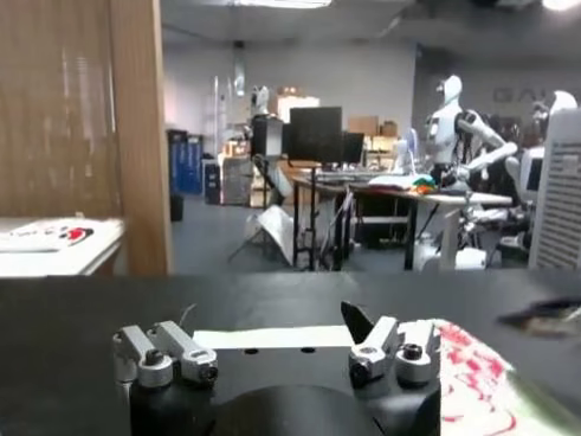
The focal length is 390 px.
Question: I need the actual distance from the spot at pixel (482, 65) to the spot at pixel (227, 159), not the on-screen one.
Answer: 464.2 centimetres

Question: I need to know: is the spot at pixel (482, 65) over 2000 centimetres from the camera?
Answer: no

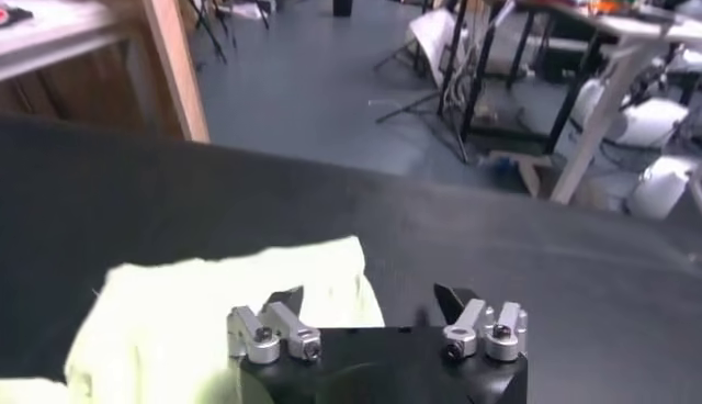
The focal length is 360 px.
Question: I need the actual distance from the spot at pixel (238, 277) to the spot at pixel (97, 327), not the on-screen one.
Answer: 8.4 centimetres

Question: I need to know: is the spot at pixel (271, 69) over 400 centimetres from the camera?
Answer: no

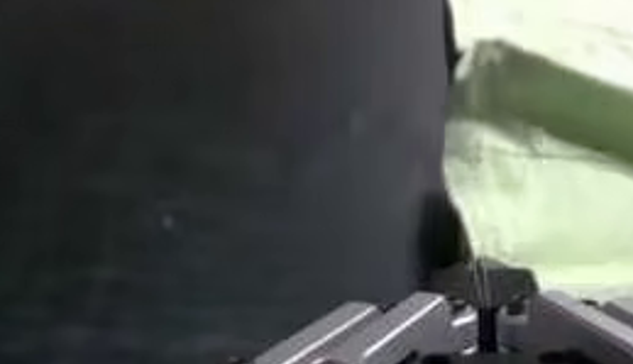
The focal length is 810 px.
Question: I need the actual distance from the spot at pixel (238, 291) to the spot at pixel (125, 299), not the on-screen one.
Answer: 3.0 centimetres

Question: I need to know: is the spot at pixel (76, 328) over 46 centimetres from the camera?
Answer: no

